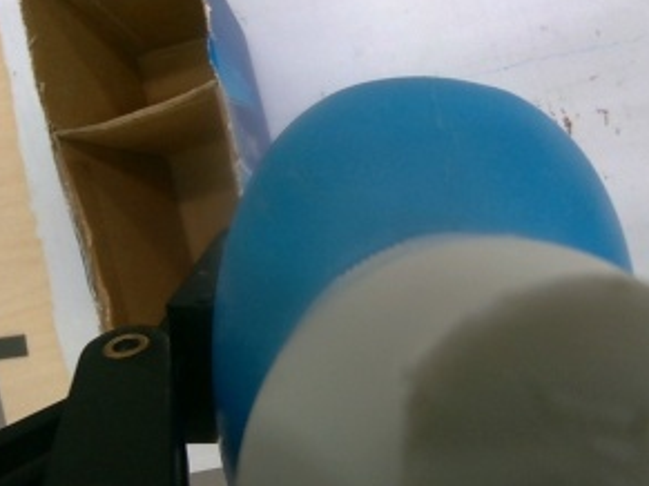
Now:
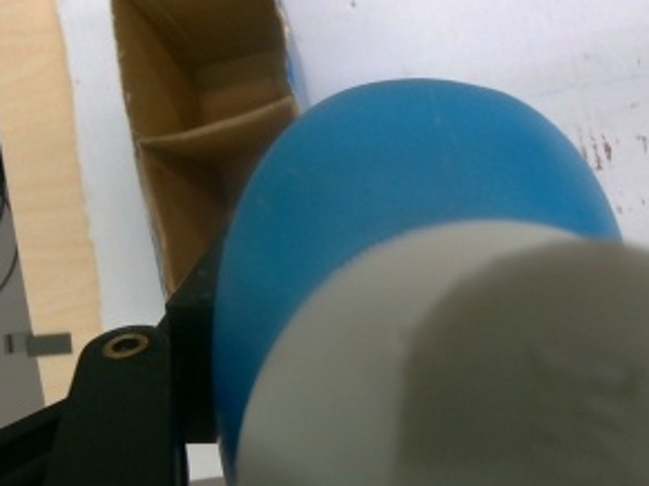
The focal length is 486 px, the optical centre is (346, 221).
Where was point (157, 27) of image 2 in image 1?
[82, 12]
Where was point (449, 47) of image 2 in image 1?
[401, 24]
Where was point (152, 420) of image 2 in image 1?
on the gripper
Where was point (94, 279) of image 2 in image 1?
[46, 279]
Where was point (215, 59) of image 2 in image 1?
[156, 44]
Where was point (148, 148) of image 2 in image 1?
[68, 140]
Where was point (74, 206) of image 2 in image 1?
[21, 204]
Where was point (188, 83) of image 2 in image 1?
[127, 71]
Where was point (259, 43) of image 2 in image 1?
[200, 26]
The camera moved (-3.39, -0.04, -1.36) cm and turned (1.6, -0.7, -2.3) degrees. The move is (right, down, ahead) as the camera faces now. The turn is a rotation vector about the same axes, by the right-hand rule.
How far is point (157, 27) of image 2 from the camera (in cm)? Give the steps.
Match in image 1: (82, 12)
Lens distortion: small
Without the rotation = (82, 12) rotated by (-1.6, 0.7, 2.3) degrees = (101, 19)
Disparity in x = 101 - 157 = -56 px
Pixels from centre = 101 - 346 = -245 px
Depth = (focal length * move right - pixels from centre * move ahead) / disparity = (486 * (-3.39) - (-245) * (-1.36)) / (-56) = (-1647.54 - 333.2) / (-56) = -1980.74 / (-56) = 35.4 cm
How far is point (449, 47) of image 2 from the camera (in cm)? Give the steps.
Match in image 1: (401, 24)
Lens distortion: small
Without the rotation = (401, 24) rotated by (-1.6, 0.7, 2.3) degrees = (414, 42)
Disparity in x = 414 - 449 = -35 px
Pixels from centre = 414 - 346 = 68 px
Depth = (focal length * move right - pixels from centre * move ahead) / disparity = (486 * (-3.39) - 68 * (-1.36)) / (-35) = (-1647.54 - (-92.48)) / (-35) = -1555.06 / (-35) = 44.4 cm
